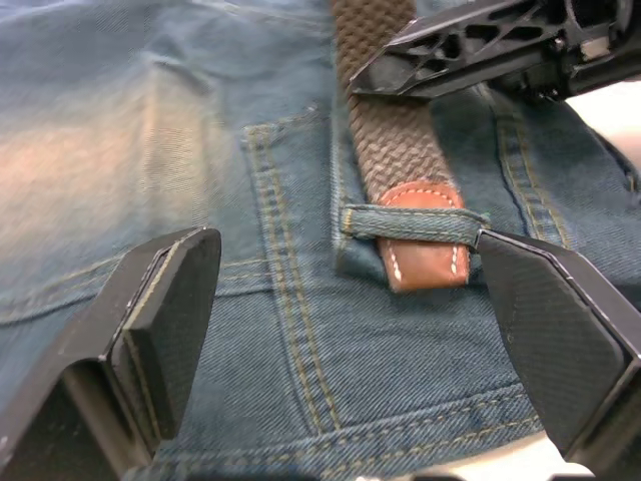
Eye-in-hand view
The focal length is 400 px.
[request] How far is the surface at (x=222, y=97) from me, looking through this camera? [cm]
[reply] Approximately 20.4 cm
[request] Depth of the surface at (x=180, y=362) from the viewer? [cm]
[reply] Approximately 7.1 cm
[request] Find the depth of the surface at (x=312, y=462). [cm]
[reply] Approximately 12.0 cm
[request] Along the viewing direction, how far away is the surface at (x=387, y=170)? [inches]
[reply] Approximately 5.6 in
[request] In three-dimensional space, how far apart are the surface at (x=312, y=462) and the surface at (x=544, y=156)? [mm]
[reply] Approximately 157 mm
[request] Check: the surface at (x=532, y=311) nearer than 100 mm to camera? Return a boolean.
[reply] True
